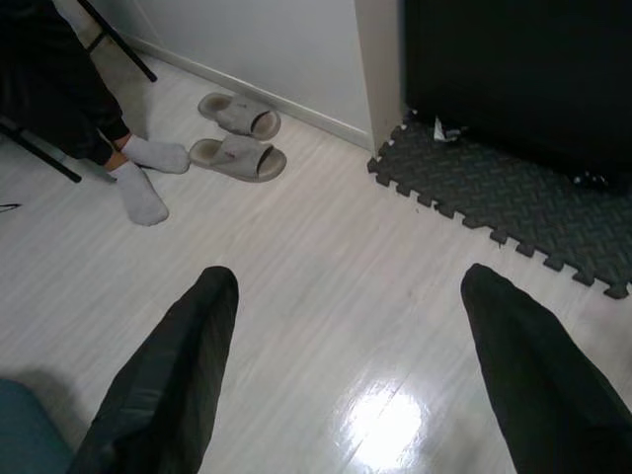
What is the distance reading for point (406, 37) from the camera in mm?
773

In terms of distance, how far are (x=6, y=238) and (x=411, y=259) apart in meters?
1.11

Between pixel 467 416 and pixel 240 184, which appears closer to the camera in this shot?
pixel 467 416

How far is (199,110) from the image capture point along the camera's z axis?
1.17 m

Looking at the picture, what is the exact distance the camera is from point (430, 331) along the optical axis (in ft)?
2.53

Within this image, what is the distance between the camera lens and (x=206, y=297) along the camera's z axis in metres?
0.08

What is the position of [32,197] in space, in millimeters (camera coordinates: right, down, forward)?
(-853, -119, 1185)

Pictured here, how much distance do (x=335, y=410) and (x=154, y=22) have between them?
109.7cm

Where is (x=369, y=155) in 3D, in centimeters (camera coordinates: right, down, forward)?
(12.0, -19.7, 97.6)

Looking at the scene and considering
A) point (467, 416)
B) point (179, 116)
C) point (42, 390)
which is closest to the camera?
point (467, 416)

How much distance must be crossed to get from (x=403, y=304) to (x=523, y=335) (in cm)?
74.8

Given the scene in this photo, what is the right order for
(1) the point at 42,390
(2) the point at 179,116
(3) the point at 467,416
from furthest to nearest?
(2) the point at 179,116 → (1) the point at 42,390 → (3) the point at 467,416

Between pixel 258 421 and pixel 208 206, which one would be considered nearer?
pixel 258 421

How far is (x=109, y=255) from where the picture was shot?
1.02 metres

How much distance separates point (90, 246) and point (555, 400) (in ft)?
3.85

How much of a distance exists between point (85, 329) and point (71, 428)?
8.31 inches

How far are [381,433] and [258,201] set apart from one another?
578mm

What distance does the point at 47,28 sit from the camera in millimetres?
852

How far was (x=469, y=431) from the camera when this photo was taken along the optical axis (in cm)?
68.4

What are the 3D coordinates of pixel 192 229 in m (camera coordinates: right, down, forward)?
(-0.319, -0.019, 1.000)

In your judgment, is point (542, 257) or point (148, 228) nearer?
point (542, 257)

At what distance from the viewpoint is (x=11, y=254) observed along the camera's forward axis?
110.2 cm

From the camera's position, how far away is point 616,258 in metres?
0.75
